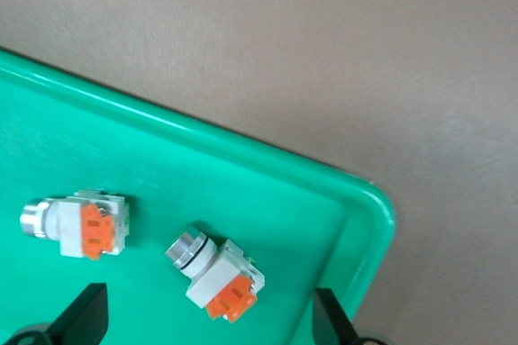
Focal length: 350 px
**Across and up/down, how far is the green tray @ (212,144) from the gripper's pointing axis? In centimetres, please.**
0.1cm left / 7.6cm up

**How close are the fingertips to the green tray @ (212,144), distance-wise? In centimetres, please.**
8.8cm

